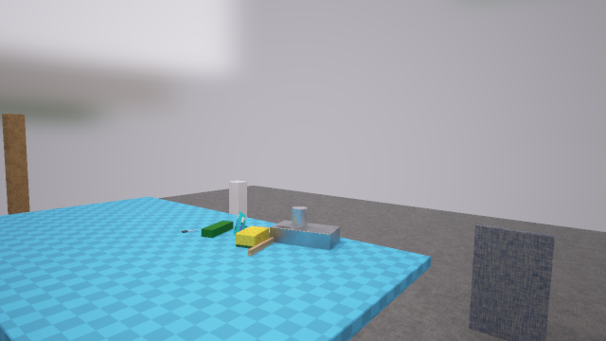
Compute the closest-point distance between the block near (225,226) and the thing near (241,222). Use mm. 26
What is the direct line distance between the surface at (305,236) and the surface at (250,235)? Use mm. 153
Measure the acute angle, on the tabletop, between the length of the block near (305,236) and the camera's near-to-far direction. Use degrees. 68
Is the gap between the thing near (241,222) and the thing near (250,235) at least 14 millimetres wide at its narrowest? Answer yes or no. yes
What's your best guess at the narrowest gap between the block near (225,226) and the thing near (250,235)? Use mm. 105
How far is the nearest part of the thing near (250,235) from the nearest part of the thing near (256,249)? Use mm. 10
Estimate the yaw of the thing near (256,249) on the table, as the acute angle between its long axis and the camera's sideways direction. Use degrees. 67
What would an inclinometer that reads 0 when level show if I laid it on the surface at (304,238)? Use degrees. 90
